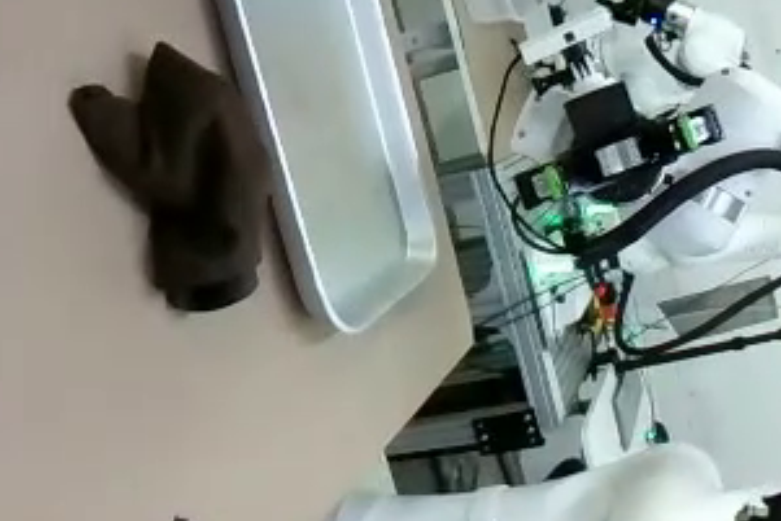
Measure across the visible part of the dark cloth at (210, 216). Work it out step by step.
True span ≈ 14.4 cm
Opposite edges: (144, 80), (248, 292)
Span in the image = sqrt((248 - 144)^2 + (292 - 80)^2) = 236 px
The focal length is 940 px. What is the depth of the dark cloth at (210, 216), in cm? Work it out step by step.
Distance = focal length * true span / span in the image = 940 * 14.4 / 236 = 57.4 cm
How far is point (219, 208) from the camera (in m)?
0.54
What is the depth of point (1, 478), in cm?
39.9
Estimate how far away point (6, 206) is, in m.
0.44
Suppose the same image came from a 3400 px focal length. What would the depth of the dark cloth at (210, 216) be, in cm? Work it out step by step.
Distance = focal length * true span / span in the image = 3400 * 14.4 / 236 = 207.5 cm
